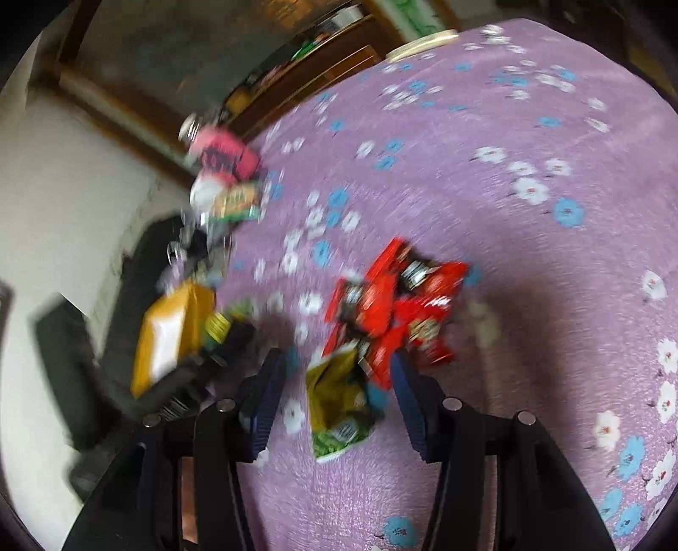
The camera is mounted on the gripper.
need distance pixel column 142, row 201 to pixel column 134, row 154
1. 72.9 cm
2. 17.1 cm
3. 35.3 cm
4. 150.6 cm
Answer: 3
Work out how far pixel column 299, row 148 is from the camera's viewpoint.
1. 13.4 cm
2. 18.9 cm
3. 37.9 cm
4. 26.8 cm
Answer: 3
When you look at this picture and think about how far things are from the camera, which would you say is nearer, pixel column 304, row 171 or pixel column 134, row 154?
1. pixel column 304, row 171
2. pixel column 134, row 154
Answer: 1
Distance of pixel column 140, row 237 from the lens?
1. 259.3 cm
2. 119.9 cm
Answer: 2
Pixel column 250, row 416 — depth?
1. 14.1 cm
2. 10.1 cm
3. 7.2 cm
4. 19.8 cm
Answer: 3
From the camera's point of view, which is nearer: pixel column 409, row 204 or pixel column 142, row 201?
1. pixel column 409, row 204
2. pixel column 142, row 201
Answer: 1
